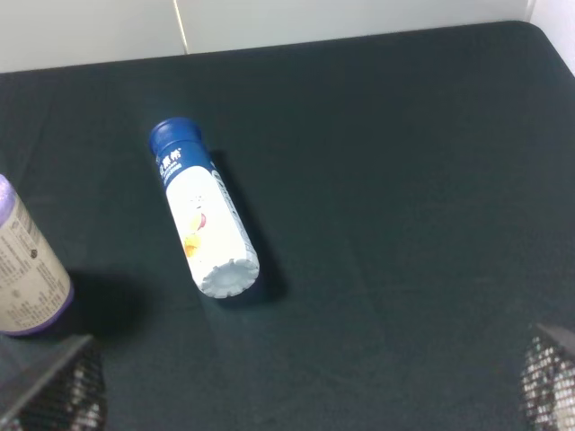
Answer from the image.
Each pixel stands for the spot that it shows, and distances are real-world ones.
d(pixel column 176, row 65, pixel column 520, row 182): 413 mm
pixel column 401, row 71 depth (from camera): 622 mm
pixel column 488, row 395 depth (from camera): 359 mm
